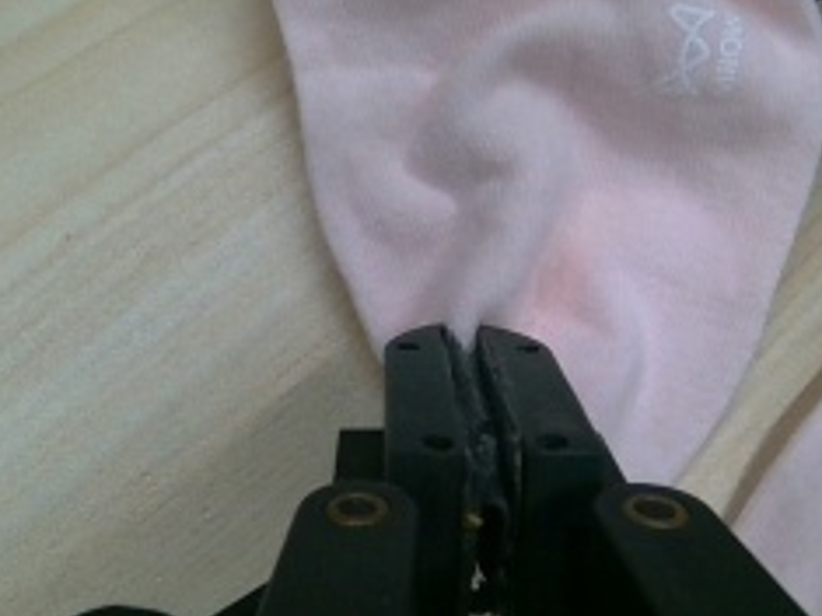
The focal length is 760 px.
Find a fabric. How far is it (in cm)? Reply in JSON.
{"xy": [561, 85], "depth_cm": 10.7}
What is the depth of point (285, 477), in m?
0.111
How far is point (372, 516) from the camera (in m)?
0.069
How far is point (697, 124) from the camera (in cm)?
10.6
